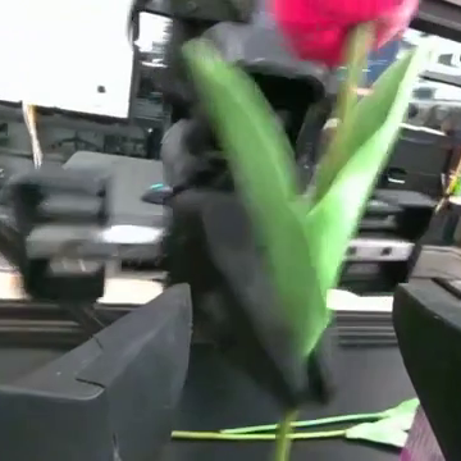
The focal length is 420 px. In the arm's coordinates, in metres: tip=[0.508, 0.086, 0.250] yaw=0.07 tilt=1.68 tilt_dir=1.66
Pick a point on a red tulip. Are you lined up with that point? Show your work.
Red tulip: at (315, 21)
Spot straight below the gripper: (301, 307)
Offset right in the image ≈ -0.008 m (as if seen from straight overhead; perspective puts the point's pixel right of the landing spot)
Offset up in the image ≈ 0.035 m
Image right, in the arm's axes = (cos(yaw), sin(yaw)) = (cos(0.07), sin(0.07)) = (0.998, 0.070)
Image up, in the arm's axes = (-sin(yaw), cos(yaw)) = (-0.070, 0.998)
Move = offset right * image right + offset up * image up = -0.008 * (0.998, 0.070) + 0.035 * (-0.070, 0.998) = (-0.010, 0.034) m
Goal = tip + move = (0.508, 0.086) + (-0.010, 0.034) = (0.498, 0.120) m
Distance to move = sqrt((-0.010)^2 + 0.034^2) = 0.035 m
Lined up (within 0.02 m)? 0.035 >= 0.02, so no
